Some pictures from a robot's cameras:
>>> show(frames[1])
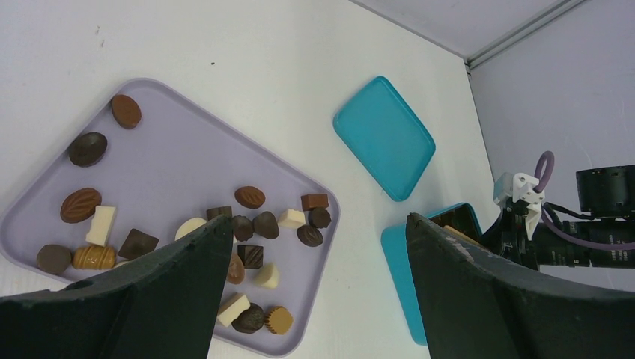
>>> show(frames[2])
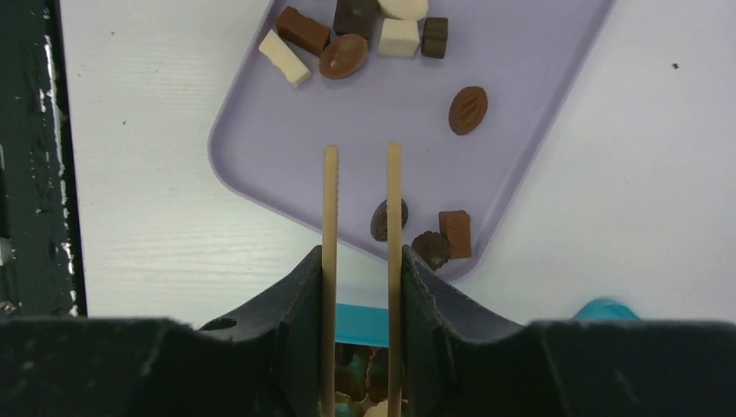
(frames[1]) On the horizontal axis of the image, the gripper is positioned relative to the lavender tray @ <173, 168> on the right.
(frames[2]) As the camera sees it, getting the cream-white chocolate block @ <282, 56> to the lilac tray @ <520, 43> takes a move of 172 mm right, 23 mm up and 31 mm forward.
